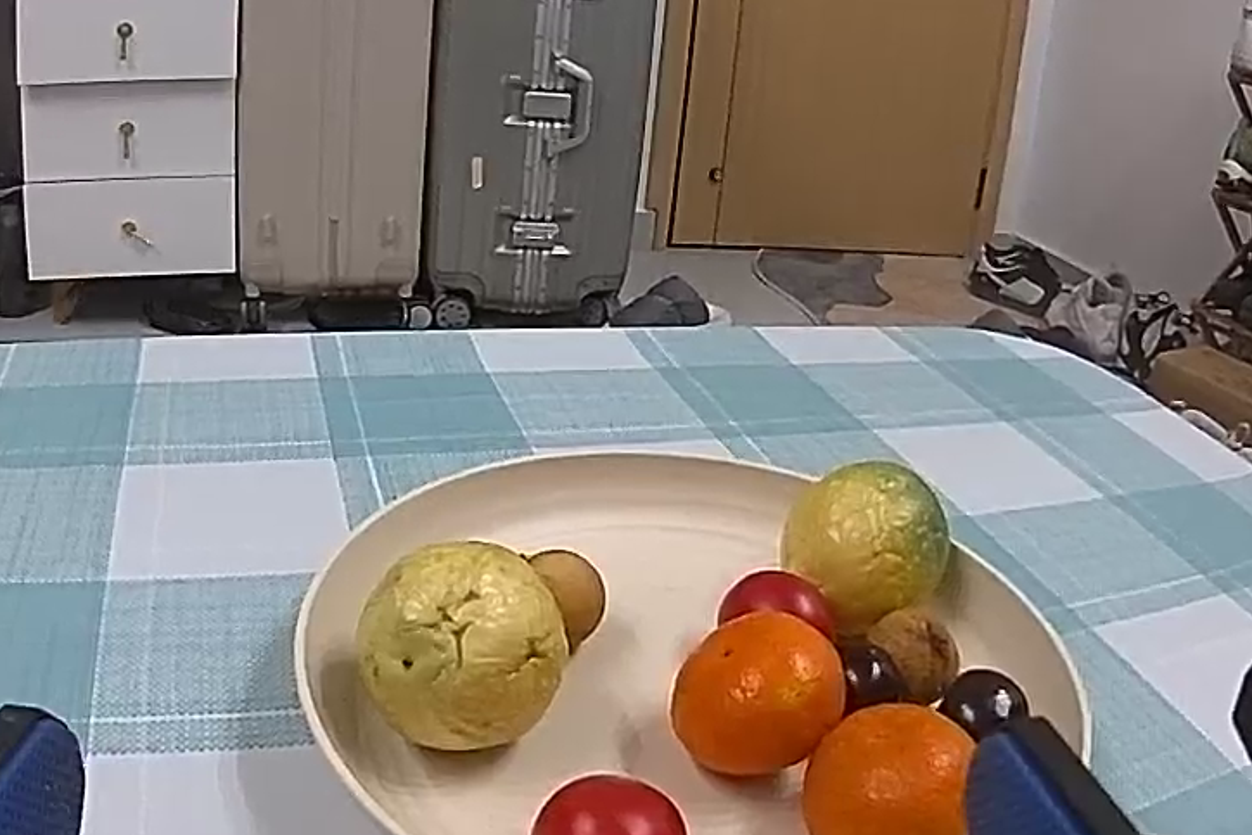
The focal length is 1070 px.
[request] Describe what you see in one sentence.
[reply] A round cream-coloured dish holding assorted round fruits, including orange, yellow-green, red, brown and dark ones, sits on a checked cloth, with suitcases, drawers and a wooden door behind.
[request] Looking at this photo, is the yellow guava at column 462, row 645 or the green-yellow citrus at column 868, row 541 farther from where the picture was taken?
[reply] green-yellow citrus
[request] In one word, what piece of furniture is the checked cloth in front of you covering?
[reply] Table
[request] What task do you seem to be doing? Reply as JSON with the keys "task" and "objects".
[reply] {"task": "handling or sorting fruit in a dish", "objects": "assorted round fruits"}
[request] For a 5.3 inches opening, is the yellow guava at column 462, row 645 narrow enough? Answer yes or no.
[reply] Yes
